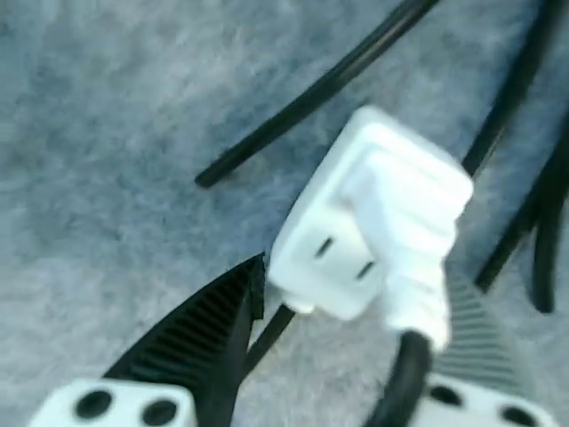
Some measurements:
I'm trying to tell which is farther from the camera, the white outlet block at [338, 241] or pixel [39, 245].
pixel [39, 245]
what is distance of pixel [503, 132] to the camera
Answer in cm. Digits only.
11.0
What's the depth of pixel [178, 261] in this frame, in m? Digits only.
0.135
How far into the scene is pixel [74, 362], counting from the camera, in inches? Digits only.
6.0
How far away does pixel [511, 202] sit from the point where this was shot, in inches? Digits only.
4.6
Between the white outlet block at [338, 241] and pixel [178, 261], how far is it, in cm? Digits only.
5.6
